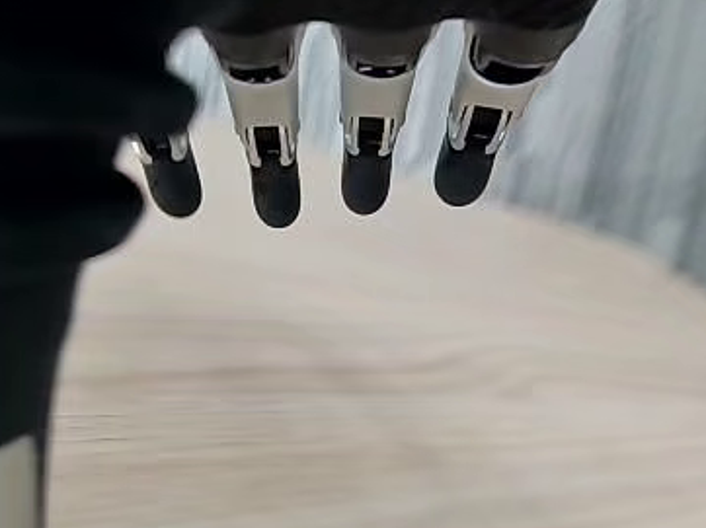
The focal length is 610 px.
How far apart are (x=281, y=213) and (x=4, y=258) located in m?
0.124

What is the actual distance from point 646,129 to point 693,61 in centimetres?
7.1

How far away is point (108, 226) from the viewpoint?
0.058 m

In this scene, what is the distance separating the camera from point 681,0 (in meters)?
0.731

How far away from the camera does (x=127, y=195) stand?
62 millimetres

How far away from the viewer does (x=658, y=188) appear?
0.723 m

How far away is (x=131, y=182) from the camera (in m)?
0.064

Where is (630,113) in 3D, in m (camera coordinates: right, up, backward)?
(0.294, 0.157, -0.756)

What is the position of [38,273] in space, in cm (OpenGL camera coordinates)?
(-2.8, -0.1, -5.2)

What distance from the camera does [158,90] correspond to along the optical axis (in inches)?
2.50

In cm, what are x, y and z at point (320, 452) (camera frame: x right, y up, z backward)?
(-1.0, -6.2, -19.7)

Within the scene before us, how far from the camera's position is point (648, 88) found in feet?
2.443

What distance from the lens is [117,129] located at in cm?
6.0

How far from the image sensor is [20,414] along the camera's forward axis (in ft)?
0.186
